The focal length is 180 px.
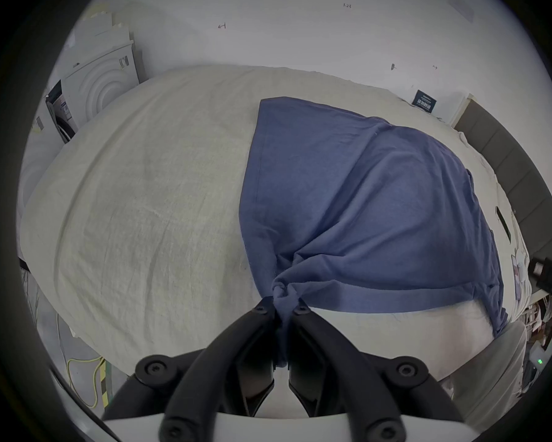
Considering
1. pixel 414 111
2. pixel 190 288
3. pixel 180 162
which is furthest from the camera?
pixel 414 111

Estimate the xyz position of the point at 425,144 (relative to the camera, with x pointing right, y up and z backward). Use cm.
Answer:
(39.8, 20.9, -32.3)

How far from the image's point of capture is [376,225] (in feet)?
0.648

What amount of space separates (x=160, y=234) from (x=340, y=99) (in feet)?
1.855

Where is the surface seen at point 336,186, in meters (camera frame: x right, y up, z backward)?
(0.080, 0.046, -0.221)

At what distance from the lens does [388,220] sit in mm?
203

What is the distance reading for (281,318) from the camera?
0.288ft

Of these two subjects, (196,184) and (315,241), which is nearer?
(315,241)

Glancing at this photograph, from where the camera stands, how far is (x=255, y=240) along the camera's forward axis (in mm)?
178

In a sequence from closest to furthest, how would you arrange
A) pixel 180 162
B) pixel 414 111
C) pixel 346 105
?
pixel 180 162, pixel 346 105, pixel 414 111

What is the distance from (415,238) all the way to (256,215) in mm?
222

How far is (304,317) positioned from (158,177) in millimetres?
265

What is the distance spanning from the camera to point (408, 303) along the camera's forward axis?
153 mm

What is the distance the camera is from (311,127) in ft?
0.986

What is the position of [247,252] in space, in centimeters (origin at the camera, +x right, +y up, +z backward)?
(-2.9, -3.2, -17.1)

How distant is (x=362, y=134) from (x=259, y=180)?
0.807 ft

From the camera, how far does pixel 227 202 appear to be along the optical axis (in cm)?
20.7

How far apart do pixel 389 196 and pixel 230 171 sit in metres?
0.237

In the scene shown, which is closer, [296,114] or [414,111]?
[296,114]

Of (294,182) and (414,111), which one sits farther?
(414,111)

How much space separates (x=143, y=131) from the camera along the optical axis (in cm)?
28.4

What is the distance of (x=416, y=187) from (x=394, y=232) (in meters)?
0.137

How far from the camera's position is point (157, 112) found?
32.8 cm
